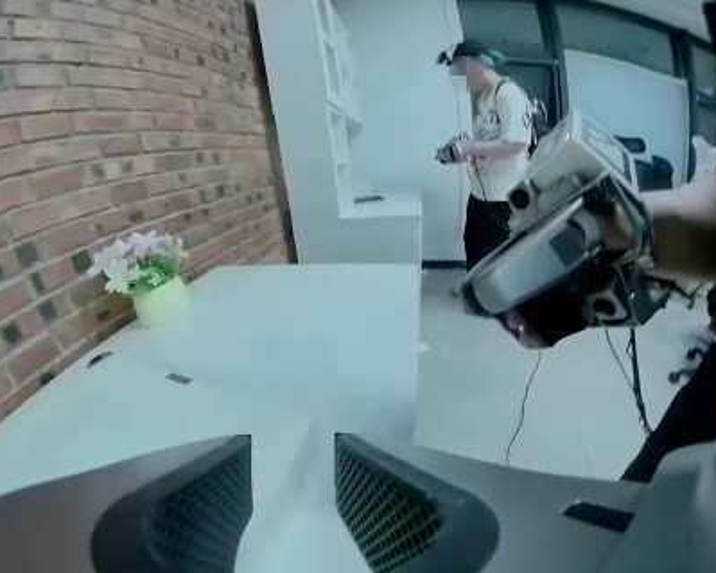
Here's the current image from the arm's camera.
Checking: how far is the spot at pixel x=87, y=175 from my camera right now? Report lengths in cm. roughly 38 cm
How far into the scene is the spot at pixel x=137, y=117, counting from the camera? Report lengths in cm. roughly 48 cm
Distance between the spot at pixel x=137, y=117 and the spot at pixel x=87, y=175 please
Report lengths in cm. roughly 22 cm
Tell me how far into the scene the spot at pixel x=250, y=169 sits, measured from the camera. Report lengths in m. roughly 1.01 m
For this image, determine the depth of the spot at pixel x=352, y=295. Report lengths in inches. roughly 21 in
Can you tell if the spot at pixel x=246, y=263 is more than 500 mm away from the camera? yes
